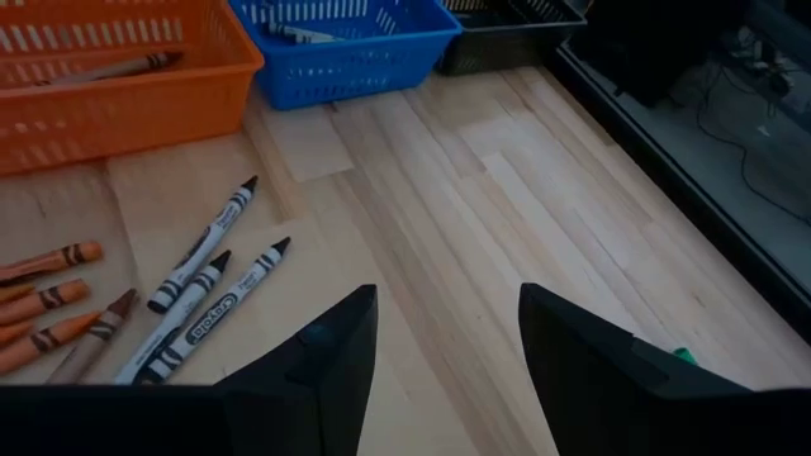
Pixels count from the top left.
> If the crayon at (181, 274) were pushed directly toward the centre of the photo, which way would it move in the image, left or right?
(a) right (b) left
a
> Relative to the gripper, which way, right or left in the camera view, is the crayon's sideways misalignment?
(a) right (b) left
b
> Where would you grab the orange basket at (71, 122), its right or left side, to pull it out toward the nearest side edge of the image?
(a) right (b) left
b
